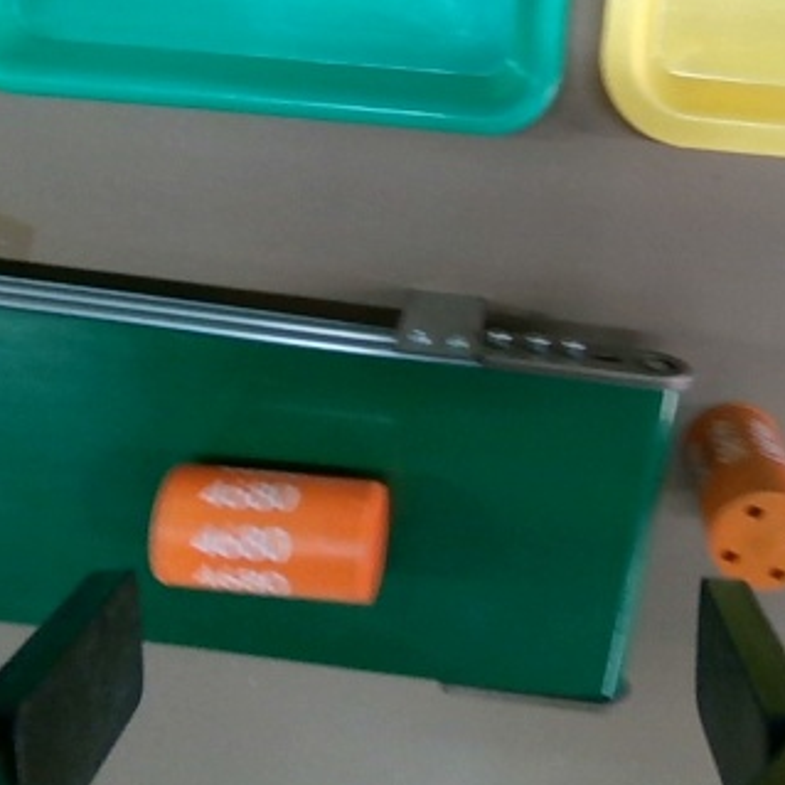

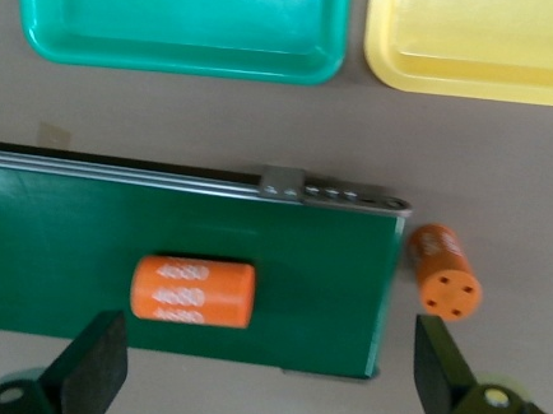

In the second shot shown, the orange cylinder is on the left.
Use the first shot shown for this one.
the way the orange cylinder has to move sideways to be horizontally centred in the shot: right.
